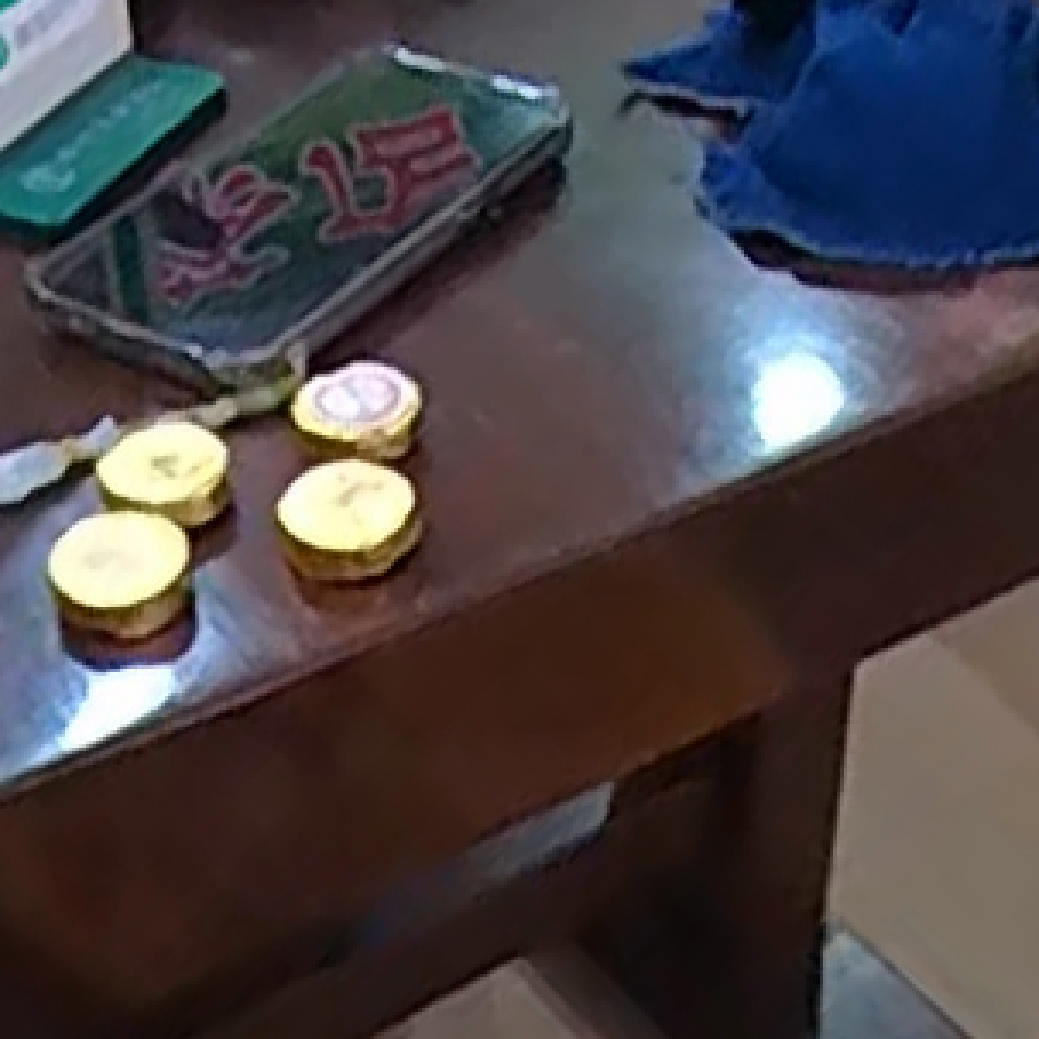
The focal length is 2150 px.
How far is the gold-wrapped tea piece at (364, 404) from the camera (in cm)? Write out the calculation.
Endpoints: (288, 408), (424, 408)
Physical span ≈ 3.3 cm
Apparent span = 424 - 288 = 136 px
Depth = focal length · physical span / apparent span = 2150 · 3.3 / 136 = 52.2 cm
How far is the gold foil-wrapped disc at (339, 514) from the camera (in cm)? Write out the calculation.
Endpoints: (274, 519), (423, 519)
Physical span ≈ 3.4 cm
Apparent span = 423 - 274 = 149 px
Depth = focal length · physical span / apparent span = 2150 · 3.4 / 149 = 49.1 cm
